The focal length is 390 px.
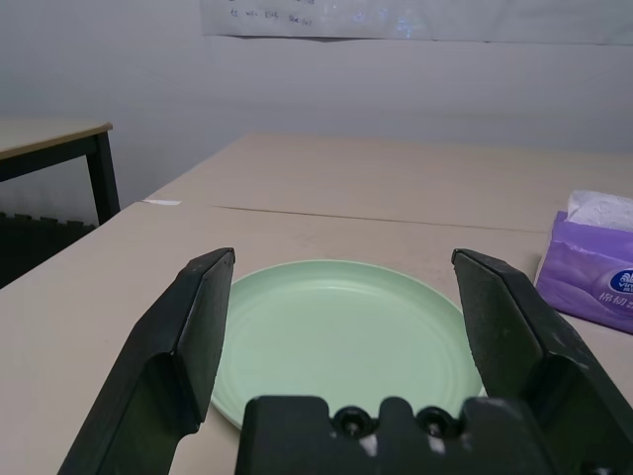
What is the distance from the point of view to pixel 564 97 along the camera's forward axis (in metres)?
1.361

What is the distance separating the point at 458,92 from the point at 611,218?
3.981 ft

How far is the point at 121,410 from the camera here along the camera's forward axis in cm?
6.6

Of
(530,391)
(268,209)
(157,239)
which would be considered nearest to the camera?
(530,391)

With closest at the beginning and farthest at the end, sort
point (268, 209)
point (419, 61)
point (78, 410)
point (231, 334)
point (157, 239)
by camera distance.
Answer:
1. point (78, 410)
2. point (231, 334)
3. point (157, 239)
4. point (268, 209)
5. point (419, 61)

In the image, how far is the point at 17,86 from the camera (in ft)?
5.128

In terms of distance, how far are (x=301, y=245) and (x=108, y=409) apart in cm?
36.8

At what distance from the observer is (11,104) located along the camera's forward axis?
5.236 feet

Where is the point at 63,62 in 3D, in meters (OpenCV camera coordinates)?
(-0.987, -0.684, 1.503)

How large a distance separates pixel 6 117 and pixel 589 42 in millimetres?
1842

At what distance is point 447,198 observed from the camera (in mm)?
606

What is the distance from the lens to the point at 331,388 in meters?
0.235

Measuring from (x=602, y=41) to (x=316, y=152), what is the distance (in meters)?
1.097

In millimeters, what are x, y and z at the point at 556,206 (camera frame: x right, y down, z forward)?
(365, -49, 588)

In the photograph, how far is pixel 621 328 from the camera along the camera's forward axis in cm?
30.6

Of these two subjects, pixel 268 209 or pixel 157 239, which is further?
pixel 268 209

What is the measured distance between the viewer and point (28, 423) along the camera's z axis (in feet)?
0.701

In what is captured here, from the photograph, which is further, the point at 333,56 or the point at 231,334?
the point at 333,56

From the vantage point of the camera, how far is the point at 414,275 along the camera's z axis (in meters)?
0.383

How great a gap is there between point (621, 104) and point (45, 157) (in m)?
1.783

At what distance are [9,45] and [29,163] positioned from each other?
1.017m

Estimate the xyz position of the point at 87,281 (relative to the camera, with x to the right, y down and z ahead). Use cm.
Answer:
(-20.8, 3.9, 35.0)

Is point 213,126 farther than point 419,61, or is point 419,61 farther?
point 213,126
